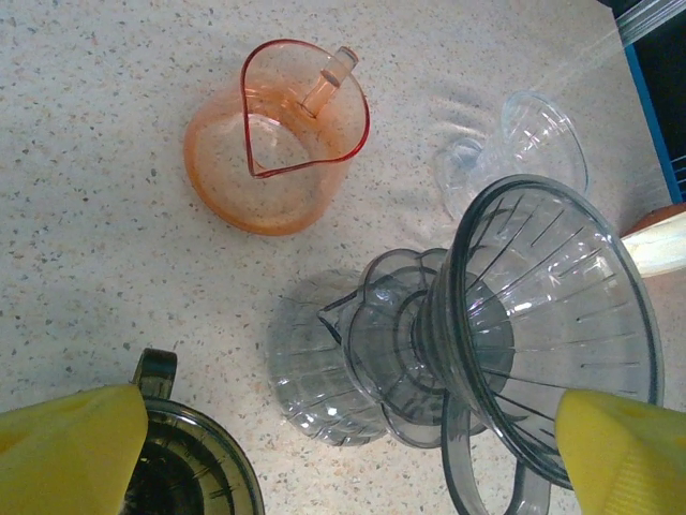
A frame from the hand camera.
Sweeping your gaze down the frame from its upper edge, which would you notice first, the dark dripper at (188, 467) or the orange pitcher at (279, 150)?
The orange pitcher
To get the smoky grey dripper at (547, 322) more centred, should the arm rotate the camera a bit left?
No
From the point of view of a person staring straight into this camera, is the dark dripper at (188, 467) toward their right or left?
Right
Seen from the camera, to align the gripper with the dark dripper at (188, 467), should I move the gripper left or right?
Left
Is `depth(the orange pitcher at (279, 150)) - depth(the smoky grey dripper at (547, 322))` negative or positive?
Positive
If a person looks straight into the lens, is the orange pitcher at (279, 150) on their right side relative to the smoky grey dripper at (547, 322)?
Yes
